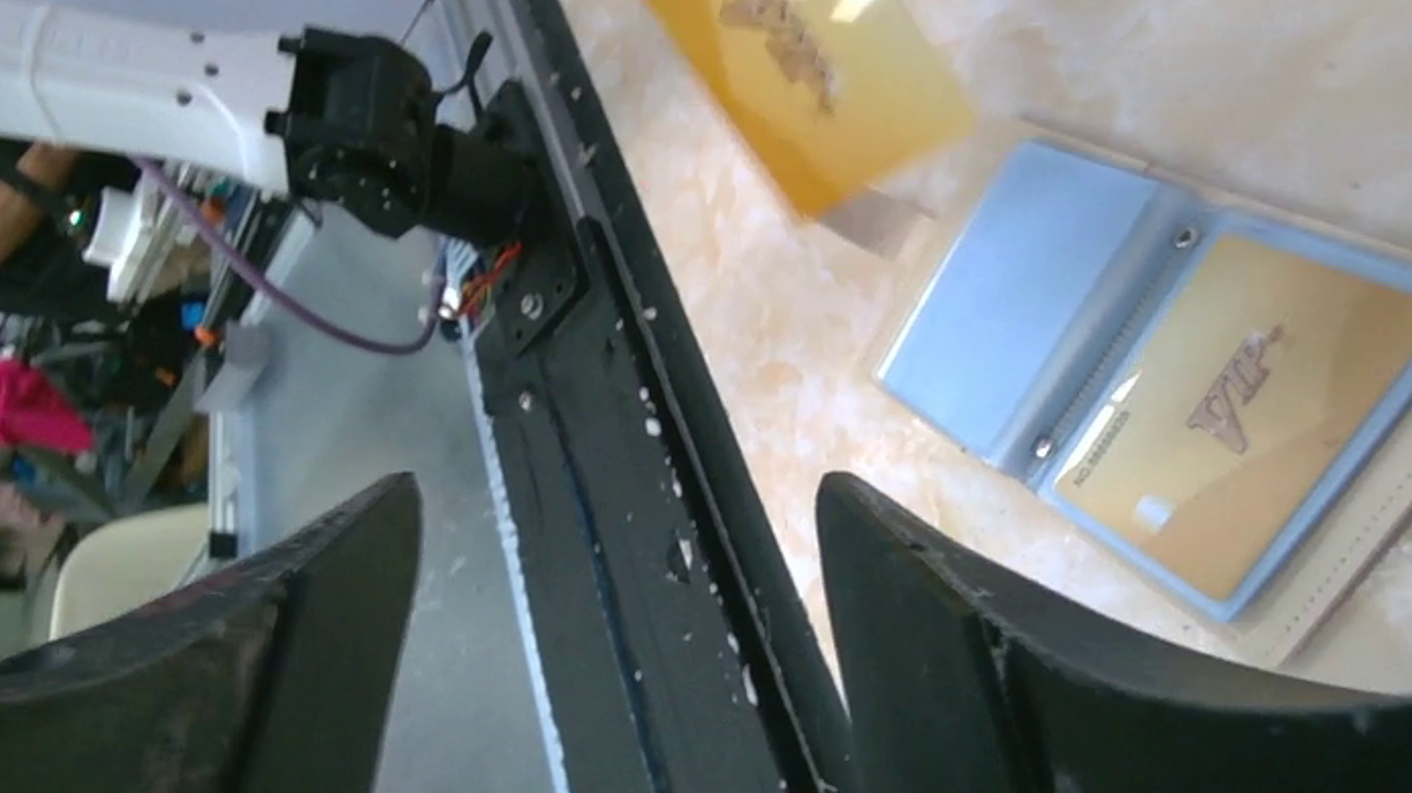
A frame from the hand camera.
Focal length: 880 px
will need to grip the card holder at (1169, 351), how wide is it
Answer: Best guess: 13.1 cm.
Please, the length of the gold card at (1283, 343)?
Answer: I'd say 8.5 cm.
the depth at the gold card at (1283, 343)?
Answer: 22.1 cm, roughly.
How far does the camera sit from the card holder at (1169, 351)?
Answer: About 24.1 cm.
